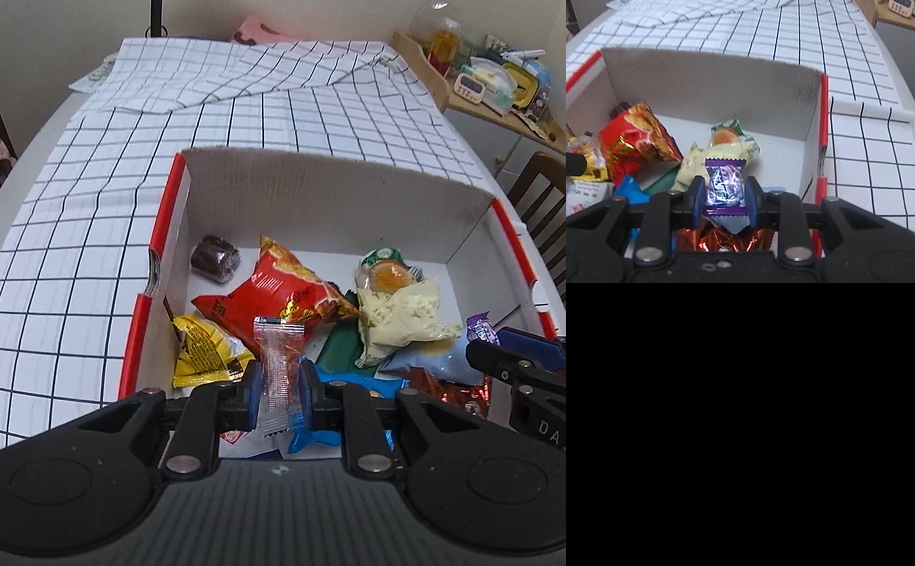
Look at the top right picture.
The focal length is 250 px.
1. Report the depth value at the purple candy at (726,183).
0.147m
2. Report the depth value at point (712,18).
0.547m
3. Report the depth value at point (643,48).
0.266m
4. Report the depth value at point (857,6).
0.553m
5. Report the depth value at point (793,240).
0.066m
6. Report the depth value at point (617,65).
0.289m
